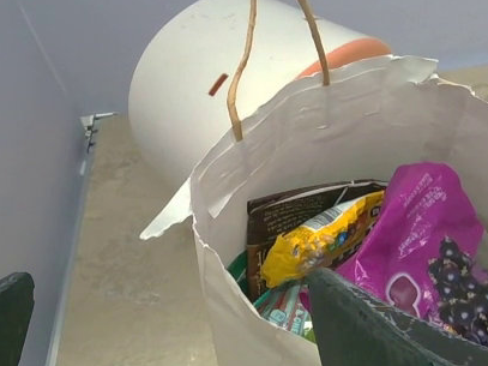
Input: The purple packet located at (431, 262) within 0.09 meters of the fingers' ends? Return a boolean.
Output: false
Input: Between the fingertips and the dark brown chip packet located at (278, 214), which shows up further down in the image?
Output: the fingertips
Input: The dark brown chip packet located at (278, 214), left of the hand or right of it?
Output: right
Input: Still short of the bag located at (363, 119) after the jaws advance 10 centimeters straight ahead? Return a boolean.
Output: true
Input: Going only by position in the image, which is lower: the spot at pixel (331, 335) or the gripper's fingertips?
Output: the spot at pixel (331, 335)
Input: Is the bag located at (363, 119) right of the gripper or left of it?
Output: right
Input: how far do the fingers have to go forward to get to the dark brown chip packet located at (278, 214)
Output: approx. 14.4 centimeters
